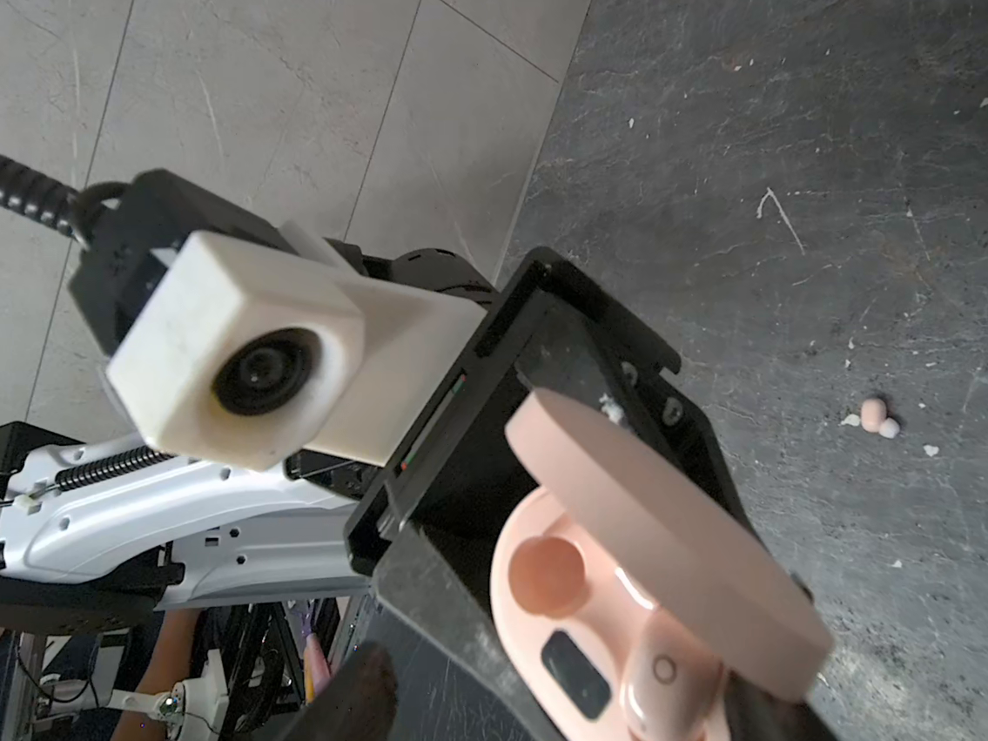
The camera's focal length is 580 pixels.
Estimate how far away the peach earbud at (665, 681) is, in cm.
9.1
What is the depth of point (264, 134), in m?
0.644
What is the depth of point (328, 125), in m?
0.679
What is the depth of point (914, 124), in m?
0.420
